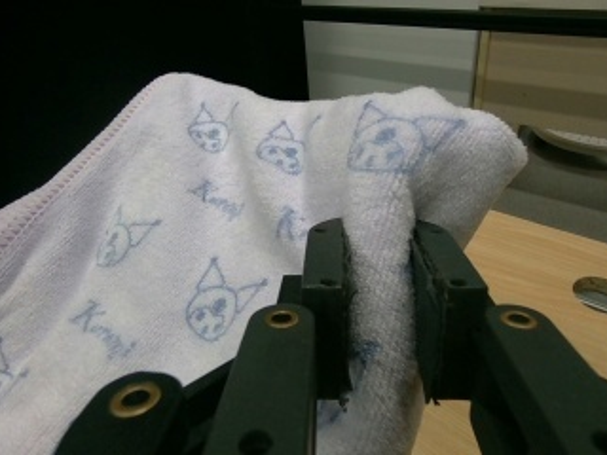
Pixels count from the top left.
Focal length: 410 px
Input: which of the spot at (143,165) and the spot at (232,38) does the camera see from farther away
Output: the spot at (232,38)
Input: Give the 3D distance separating the spot at (442,76) and the spot at (143,165).
Output: 138.7 cm
Input: Going by depth from the camera, is the spot at (33,165) the nearer one relative to the spot at (196,63)? Yes or no?
Output: yes
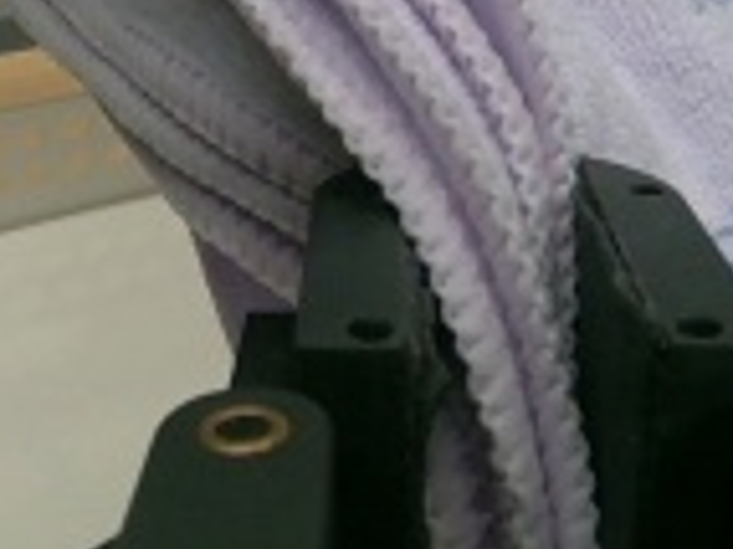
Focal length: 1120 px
Input: which of the spot at (161,330) and the spot at (197,177) does the camera see from farther away
Output: the spot at (161,330)
Input: Give the 3D distance separating the spot at (458,161) and the spot at (161,330).
Output: 28.9 cm
